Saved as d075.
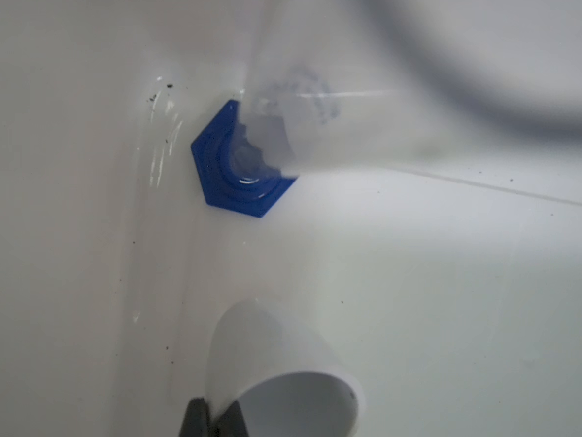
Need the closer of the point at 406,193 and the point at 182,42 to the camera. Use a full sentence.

Measured from the camera, the closer of the point at 406,193 and the point at 182,42 is the point at 182,42.

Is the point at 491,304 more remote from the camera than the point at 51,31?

yes

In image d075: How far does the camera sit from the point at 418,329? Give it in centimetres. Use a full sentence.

The distance from the camera to the point at 418,329 comes out to 16.4 centimetres.

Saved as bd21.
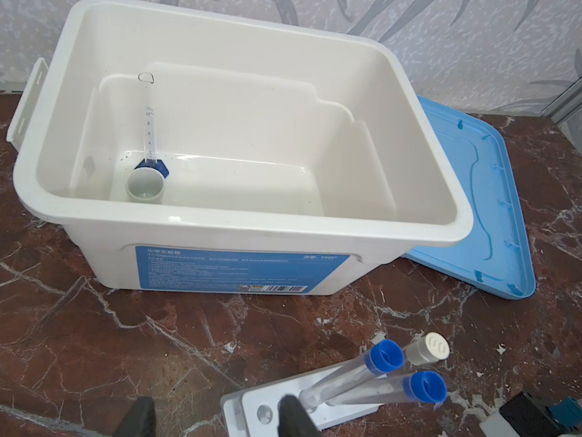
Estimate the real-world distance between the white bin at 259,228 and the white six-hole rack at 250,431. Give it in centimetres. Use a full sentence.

The estimated distance from the white six-hole rack at 250,431 to the white bin at 259,228 is 16.1 centimetres.

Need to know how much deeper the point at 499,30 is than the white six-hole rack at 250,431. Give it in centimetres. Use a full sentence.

The distance from the camera to the point at 499,30 minus the distance to the white six-hole rack at 250,431 comes out to 39.1 centimetres.

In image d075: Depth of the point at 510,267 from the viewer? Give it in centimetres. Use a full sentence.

The range from the camera to the point at 510,267 is 16.7 centimetres.

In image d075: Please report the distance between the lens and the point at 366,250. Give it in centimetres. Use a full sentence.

The camera depth at the point at 366,250 is 15.1 centimetres.

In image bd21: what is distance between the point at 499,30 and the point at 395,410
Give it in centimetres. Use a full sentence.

The real-world distance between the point at 499,30 and the point at 395,410 is approximately 60.1 centimetres.

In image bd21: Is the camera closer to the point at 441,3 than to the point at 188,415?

no

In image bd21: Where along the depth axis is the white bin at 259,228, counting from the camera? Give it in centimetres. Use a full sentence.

Along the camera's viewing axis, the white bin at 259,228 is 21.2 centimetres out.

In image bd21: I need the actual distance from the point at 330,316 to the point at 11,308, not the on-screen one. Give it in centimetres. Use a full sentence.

The real-world distance between the point at 330,316 and the point at 11,308 is approximately 33.9 centimetres.

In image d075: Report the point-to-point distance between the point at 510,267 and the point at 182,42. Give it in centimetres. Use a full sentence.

A string stretched from the point at 510,267 to the point at 182,42 would measure 16.2 centimetres.

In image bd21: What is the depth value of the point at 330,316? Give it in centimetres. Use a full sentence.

Seen from the camera, the point at 330,316 lies at a depth of 39.8 centimetres.

